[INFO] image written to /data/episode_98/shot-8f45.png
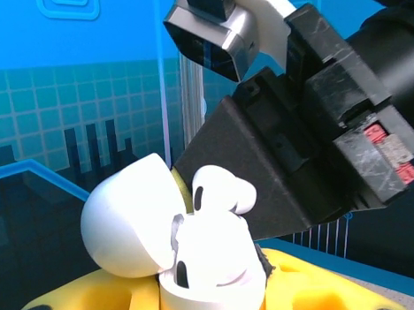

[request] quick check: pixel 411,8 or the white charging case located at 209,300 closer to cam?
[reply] white charging case located at 209,300
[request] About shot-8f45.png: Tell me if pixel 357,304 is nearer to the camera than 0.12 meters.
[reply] yes
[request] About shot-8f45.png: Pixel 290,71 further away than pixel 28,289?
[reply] no
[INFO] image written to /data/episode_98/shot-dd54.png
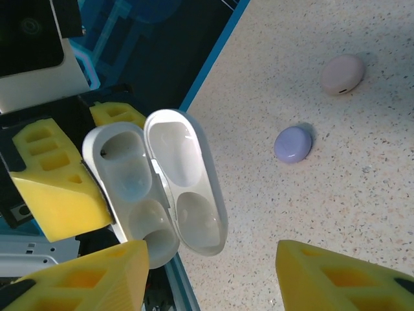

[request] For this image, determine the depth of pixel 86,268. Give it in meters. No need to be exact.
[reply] 0.07
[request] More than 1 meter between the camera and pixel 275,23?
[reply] no
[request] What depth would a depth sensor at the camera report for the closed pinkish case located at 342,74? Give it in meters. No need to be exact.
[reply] 0.29
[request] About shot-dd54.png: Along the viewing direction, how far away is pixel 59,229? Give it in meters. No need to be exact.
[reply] 0.10
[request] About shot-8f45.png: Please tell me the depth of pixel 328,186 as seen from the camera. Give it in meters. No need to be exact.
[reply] 0.13
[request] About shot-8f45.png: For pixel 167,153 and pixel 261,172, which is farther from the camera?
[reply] pixel 167,153
